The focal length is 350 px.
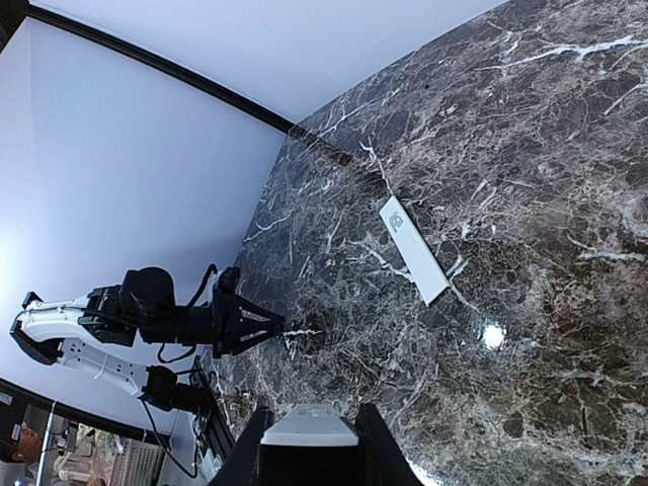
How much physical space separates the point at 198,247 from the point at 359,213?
0.59m

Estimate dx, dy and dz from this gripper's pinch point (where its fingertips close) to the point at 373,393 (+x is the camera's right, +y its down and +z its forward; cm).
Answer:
(5.5, 9.0, 21.2)

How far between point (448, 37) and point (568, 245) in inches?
14.88

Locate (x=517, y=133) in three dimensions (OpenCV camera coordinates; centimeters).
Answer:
(18.4, -10.0, 26.6)

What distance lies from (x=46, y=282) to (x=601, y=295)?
1.05 meters

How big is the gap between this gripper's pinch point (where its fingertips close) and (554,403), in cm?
17.0

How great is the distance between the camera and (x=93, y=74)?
0.76 meters

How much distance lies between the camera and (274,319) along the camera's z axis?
502 mm

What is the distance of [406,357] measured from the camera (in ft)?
0.95

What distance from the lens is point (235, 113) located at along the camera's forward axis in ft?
3.13

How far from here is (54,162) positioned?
728 millimetres

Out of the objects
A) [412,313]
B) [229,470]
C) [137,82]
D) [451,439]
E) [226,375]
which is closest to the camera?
[229,470]

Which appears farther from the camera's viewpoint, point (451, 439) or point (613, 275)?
point (451, 439)

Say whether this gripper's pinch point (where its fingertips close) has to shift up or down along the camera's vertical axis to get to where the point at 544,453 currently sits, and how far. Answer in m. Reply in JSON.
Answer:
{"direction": "down", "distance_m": 0.075}

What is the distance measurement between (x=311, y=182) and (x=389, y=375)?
0.43 meters

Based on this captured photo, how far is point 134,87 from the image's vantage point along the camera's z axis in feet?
2.69

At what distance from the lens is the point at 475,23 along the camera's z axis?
37.2cm

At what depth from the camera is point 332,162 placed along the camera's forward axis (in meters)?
0.60

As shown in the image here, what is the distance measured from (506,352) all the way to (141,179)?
904 millimetres

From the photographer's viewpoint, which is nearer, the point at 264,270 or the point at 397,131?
the point at 397,131

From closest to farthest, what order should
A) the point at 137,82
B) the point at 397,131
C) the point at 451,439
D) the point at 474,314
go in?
the point at 451,439 → the point at 474,314 → the point at 397,131 → the point at 137,82

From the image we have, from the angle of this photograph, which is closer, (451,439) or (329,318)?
(451,439)

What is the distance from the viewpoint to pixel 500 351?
0.702 feet

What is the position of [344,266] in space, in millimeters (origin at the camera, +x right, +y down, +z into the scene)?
(38, 29, 438)

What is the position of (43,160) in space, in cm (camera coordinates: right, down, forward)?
(-72.5, -22.3, 71.2)

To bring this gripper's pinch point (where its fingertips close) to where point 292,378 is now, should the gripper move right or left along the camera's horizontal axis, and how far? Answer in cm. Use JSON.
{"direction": "left", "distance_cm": 3.0}

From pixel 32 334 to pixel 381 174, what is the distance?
63.7cm
